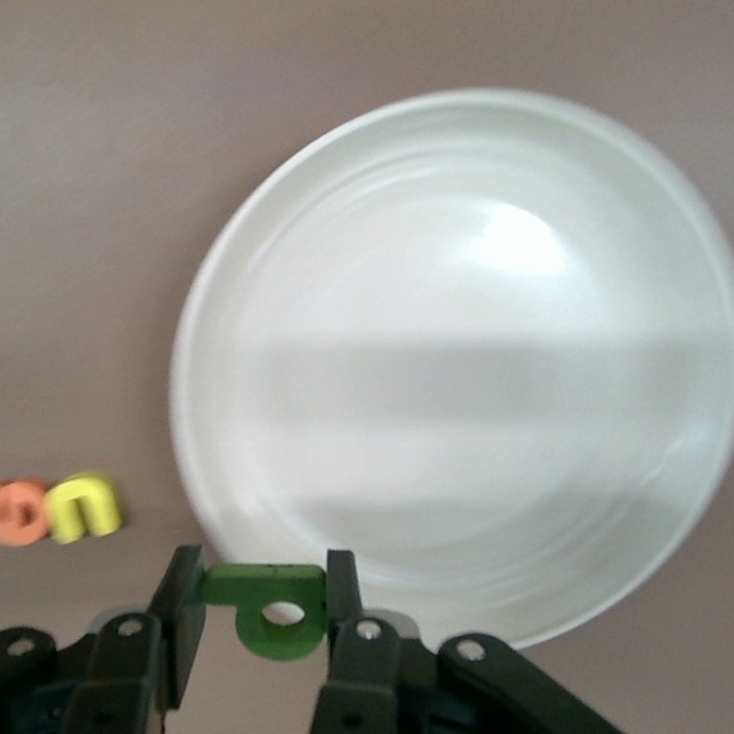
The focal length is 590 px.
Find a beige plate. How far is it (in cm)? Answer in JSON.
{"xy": [456, 367], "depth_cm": 22.2}
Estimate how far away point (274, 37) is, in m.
0.203
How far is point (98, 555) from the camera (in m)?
0.235
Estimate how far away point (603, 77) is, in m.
0.211
